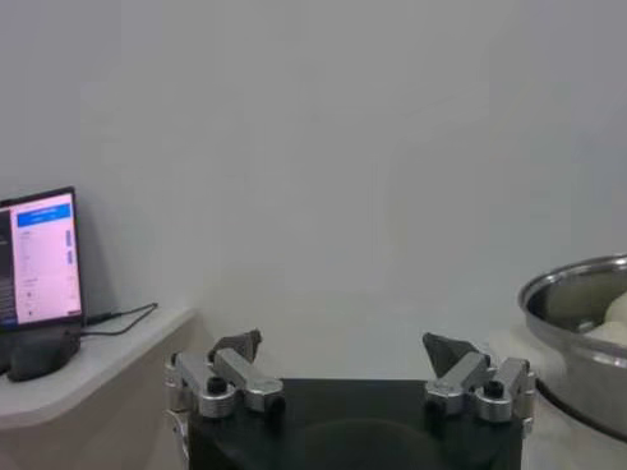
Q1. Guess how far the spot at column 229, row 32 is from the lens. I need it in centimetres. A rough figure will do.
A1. 71 cm

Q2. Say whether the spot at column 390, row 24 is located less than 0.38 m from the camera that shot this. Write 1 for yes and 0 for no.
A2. 0

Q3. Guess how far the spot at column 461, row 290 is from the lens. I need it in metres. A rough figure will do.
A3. 0.68 m

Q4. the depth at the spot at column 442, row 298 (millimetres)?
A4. 691 mm

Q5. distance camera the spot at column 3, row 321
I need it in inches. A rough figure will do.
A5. 31 in

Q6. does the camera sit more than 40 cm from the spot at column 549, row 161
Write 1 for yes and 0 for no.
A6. 1

